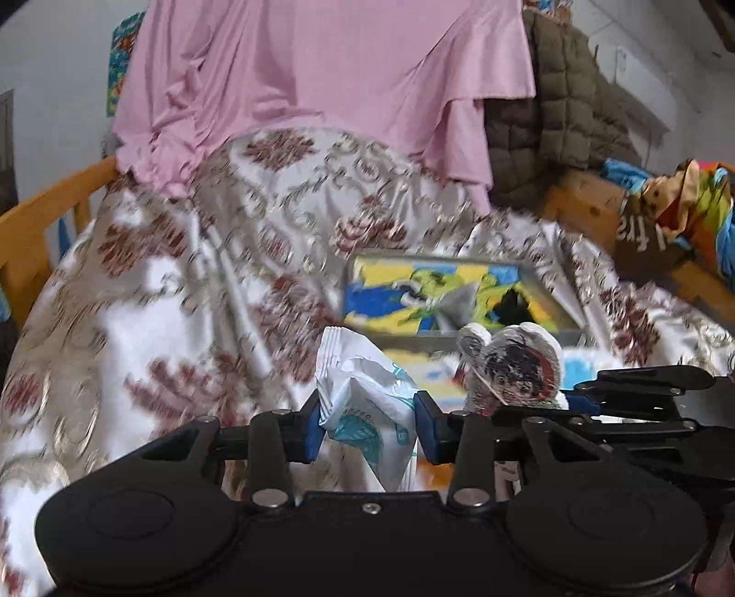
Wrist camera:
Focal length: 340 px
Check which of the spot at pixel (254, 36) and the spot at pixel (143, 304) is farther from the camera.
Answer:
the spot at pixel (254, 36)
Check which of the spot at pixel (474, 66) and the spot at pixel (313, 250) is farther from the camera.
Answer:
the spot at pixel (474, 66)
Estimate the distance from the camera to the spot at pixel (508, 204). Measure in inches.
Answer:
34.3 inches
